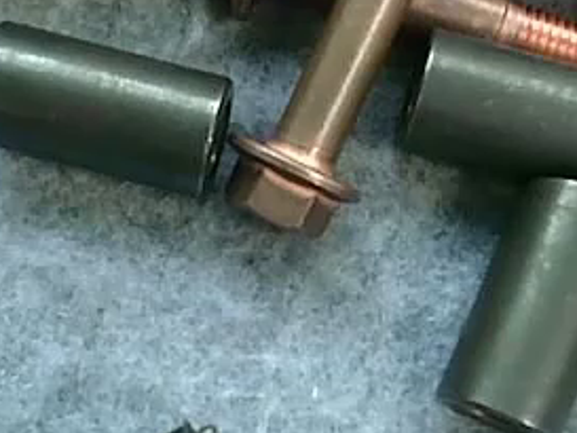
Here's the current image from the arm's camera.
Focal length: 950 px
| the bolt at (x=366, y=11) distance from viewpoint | 13 centimetres |
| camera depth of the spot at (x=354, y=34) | 13 centimetres |
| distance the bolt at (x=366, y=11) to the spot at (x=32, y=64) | 5 centimetres |
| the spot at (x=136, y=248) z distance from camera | 14 centimetres |
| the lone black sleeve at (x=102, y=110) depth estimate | 13 centimetres |
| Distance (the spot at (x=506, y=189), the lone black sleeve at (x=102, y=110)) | 6 centimetres |
